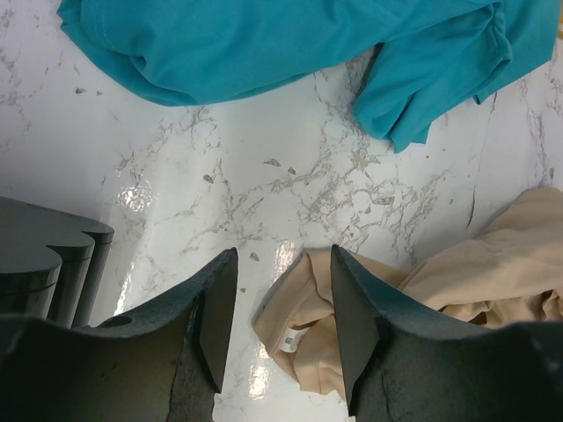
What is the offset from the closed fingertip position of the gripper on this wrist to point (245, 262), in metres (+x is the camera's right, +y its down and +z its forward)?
(-0.037, 0.029, 0.180)

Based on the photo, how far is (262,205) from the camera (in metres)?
0.330

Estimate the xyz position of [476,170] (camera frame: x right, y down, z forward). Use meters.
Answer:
(0.219, -0.048, 0.395)

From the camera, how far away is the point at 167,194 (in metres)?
0.306

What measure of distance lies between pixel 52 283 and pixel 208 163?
0.183 metres

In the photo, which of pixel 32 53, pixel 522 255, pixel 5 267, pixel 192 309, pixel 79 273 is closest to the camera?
pixel 192 309

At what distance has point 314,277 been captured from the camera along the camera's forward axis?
0.334 meters

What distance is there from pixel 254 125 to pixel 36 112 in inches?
7.00

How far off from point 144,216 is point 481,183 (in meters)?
0.367

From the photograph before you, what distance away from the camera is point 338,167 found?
1.142 feet

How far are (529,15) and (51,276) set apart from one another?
42.9 cm

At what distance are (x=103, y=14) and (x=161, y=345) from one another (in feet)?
0.882

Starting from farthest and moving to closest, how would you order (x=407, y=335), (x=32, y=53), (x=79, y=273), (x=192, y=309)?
(x=32, y=53)
(x=79, y=273)
(x=192, y=309)
(x=407, y=335)

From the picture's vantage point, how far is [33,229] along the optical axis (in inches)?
7.93

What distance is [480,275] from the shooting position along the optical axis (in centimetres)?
30.4

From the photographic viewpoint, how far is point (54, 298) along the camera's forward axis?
7.37 inches

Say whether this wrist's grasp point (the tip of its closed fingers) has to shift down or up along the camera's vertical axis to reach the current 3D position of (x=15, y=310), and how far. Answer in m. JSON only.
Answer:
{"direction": "down", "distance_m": 0.020}

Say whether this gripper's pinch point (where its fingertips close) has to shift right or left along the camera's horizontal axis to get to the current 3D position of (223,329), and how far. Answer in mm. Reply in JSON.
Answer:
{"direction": "left", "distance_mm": 20}

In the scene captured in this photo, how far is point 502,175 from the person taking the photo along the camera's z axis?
0.406 metres

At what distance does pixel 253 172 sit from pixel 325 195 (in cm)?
7.6

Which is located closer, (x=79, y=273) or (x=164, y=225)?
(x=79, y=273)

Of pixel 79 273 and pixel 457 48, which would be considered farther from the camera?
pixel 457 48

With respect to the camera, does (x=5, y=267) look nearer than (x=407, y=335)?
No

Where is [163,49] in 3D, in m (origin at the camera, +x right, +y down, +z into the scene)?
(-0.090, -0.119, 0.250)

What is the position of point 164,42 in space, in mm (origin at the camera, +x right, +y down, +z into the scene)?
(-88, -123, 247)

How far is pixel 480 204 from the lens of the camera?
400 mm

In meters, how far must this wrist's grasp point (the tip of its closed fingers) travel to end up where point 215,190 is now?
0.183
